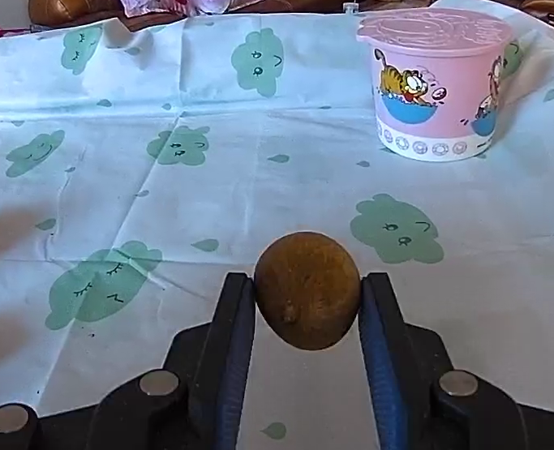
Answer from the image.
* **pixel (437, 114) compared to pixel (14, 49), nearer:** Pixel (437, 114)
* **lens-to-pixel (5, 183) distance:** 0.321 m
* **camera-to-pixel (384, 323) distance:** 0.099 m
* **distance from pixel (175, 173) to pixel (437, 114):** 0.171 m
* **3D distance between pixel (14, 49) and pixel (170, 266):** 0.339 m
* **pixel (170, 266) camera distance:** 0.244 m
* **more distant: pixel (175, 173) or pixel (62, 19):** Pixel (62, 19)
* **measured distance pixel (5, 183) to pixel (62, 19):** 2.225 m
